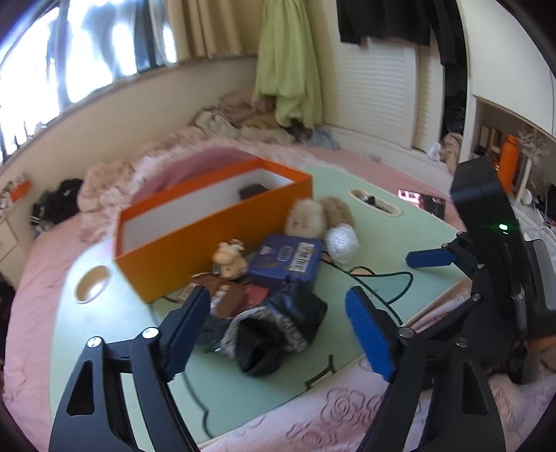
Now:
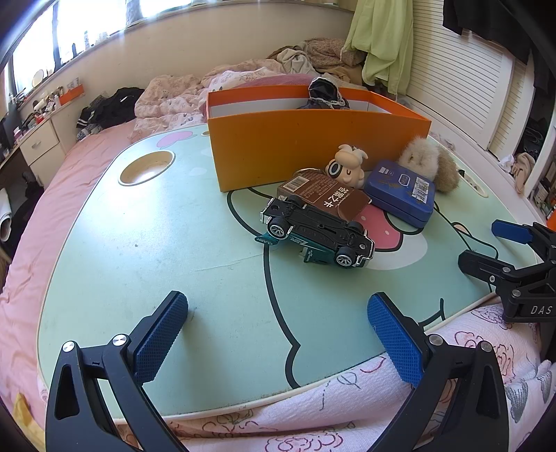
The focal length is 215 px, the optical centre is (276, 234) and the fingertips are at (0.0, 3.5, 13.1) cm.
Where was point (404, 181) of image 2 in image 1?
[283, 255]
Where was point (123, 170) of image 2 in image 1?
[77, 286]
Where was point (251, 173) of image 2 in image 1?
[161, 285]
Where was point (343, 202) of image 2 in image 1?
[220, 300]
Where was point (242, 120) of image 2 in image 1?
[139, 253]
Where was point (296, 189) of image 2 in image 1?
[187, 297]
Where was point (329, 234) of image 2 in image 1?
[207, 335]
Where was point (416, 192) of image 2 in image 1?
[294, 263]
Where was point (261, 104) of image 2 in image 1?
[164, 210]
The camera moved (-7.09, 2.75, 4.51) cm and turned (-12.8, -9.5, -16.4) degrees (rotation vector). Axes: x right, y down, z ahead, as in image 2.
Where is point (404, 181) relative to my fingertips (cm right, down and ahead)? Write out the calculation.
In image 1: (283, 255)
Lens distortion: too large to triangulate
Depth ≈ 16.2 cm
Right of the camera ≈ 11.3 cm
Down from the camera ≈ -4.7 cm
From the fingertips = (right, down, depth) - fingertips = (11.3, -4.7, 16.2) - (0.0, 3.5, 13.1) = (11.3, -8.2, 3.1) cm
Would closing now pinch that exact spot? no
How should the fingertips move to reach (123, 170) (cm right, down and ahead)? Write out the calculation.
In image 1: (77, 286)
Lens distortion: too large to triangulate
Depth ≈ 22.0 cm
Right of the camera ≈ -20.0 cm
Down from the camera ≈ -8.3 cm
From the fingertips = (right, down, depth) - fingertips = (-20.0, -8.3, 22.0) - (0.0, 3.5, 13.1) = (-20.0, -11.8, 8.9) cm
Would closing now pinch that exact spot? no
